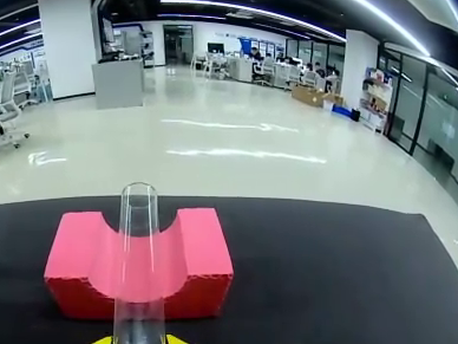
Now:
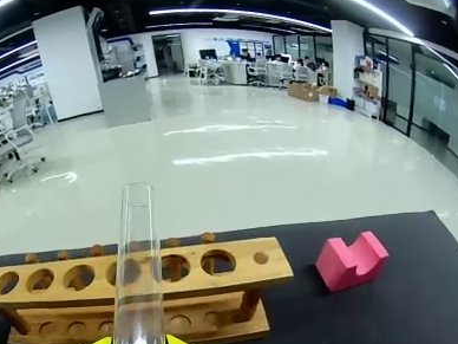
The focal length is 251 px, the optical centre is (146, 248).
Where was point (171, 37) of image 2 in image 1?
[183, 28]
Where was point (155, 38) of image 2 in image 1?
[166, 27]
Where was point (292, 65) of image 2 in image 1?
[300, 69]
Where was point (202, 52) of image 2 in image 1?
[210, 45]
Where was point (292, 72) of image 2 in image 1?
[299, 76]
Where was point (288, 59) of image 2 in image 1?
[298, 63]
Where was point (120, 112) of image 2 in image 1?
[113, 95]
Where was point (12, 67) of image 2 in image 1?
[18, 43]
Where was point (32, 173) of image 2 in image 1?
[13, 148]
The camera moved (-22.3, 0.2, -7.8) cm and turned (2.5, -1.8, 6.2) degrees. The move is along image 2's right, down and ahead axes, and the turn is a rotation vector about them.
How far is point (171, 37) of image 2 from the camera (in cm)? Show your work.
Same point in image 1: (183, 28)
Lens distortion: too large to triangulate
Depth ≈ 460.9 cm
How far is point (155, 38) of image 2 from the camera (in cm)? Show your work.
Same point in image 1: (166, 27)
Lens distortion: too large to triangulate
Depth ≈ 466.0 cm
